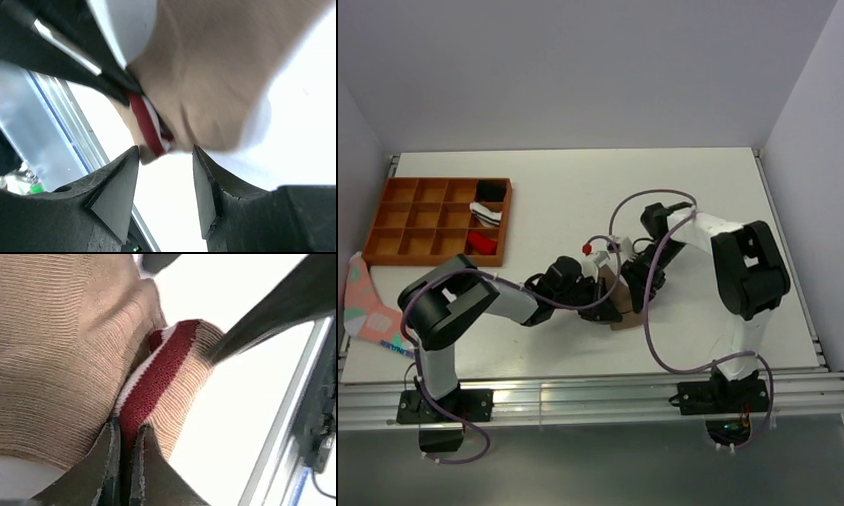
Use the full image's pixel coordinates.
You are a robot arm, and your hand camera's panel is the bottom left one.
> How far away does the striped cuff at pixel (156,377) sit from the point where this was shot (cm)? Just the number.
14.5
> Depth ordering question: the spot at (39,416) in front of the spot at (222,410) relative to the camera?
yep
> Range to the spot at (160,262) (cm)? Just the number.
14.9
